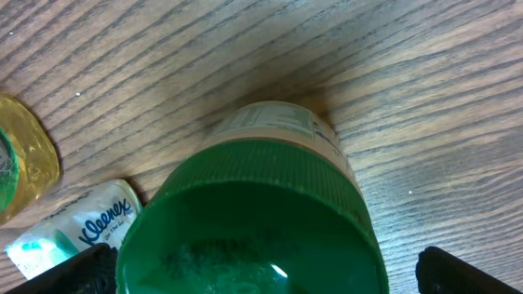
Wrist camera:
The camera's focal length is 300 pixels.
How far do I shift left or right to line up with the bottle at x=20, y=167 (centimetres)? Digits only. Positive means right.
Answer: -11.6
How deep is the bottle at x=20, y=167 relative to the fingertips, in the gripper's pointing direction (centimetres)? Digits only.
Answer: 4.8
